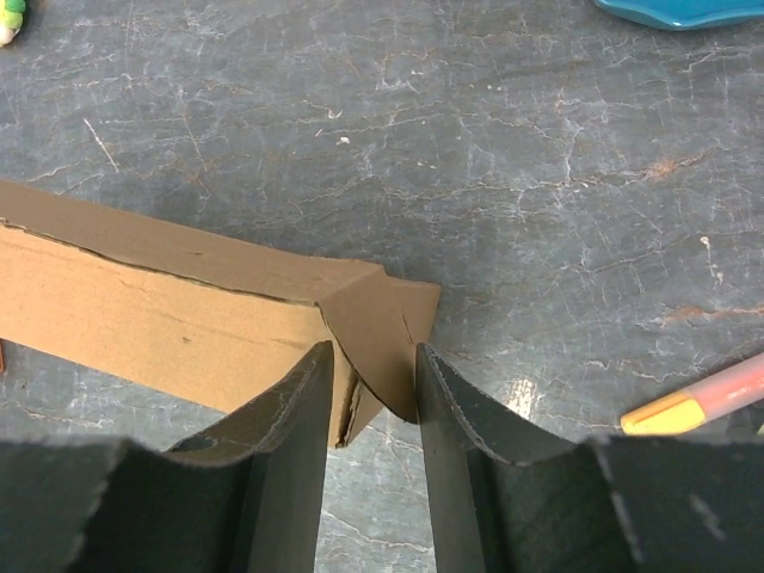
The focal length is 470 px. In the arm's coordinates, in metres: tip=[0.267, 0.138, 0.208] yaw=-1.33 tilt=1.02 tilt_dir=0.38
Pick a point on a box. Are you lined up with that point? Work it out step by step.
Box: at (195, 315)
Going straight down, the gripper lands at: (382, 352)
Gap right in the picture ≈ -0.068 m
Gap up in the picture ≈ 0.015 m
Picture right, in the arm's axes = (cos(yaw), sin(yaw)) = (cos(-1.33), sin(-1.33)) = (0.238, -0.971)
Picture up, in the arm's axes = (-sin(yaw), cos(yaw)) = (0.971, 0.238)
Move = gap right × picture right + gap up × picture up = -0.068 × (0.238, -0.971) + 0.015 × (0.971, 0.238) = (-0.002, 0.070) m
New position = tip + move = (0.267, 0.138) + (-0.002, 0.070) = (0.265, 0.208) m
Distance to move = √((-0.002)² + 0.070²) = 0.070 m
Lined up (within 0.02 m)? 0.070 ≥ 0.02, so no
